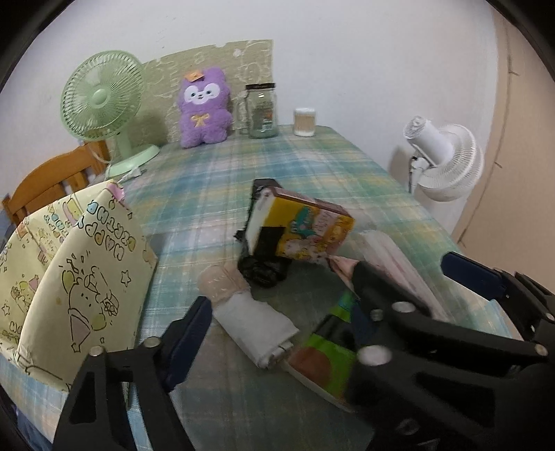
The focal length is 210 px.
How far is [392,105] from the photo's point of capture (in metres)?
0.541

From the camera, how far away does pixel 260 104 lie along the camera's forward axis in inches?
16.68

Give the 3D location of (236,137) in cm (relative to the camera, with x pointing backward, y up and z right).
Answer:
(-49.7, 27.1, -11.2)

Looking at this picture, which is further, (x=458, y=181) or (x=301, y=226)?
(x=458, y=181)

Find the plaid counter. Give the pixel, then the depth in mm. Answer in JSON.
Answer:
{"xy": [295, 167], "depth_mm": 341}

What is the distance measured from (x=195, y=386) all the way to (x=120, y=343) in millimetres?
62

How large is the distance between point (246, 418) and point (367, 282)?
0.111 m

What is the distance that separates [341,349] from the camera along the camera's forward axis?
0.111 m

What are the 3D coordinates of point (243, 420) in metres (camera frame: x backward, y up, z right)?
(-0.098, -0.111, -0.023)

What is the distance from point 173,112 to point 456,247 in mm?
712

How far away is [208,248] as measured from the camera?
0.684ft

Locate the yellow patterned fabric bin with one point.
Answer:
(69, 278)

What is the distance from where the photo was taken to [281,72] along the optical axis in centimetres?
45.6

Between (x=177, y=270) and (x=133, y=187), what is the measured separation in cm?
27.2

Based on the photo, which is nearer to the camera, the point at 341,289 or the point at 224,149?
the point at 341,289

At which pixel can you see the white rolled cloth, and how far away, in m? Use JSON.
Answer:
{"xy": [257, 323], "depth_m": 0.135}

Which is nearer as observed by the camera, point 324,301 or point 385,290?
point 385,290

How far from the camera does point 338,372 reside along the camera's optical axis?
10.0 cm

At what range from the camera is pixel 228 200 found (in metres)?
0.274

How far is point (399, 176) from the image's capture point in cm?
74.3
